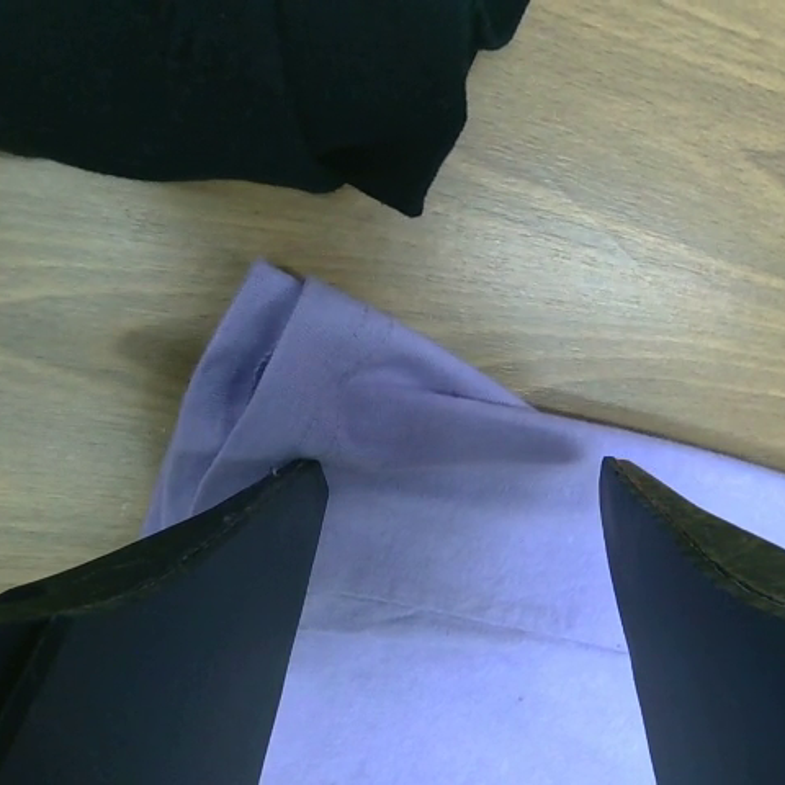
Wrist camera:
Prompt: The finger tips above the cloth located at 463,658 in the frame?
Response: Yes.

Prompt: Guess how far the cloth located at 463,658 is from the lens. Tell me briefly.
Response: I'd estimate 7.4 inches.

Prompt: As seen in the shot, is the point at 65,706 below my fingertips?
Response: Yes.

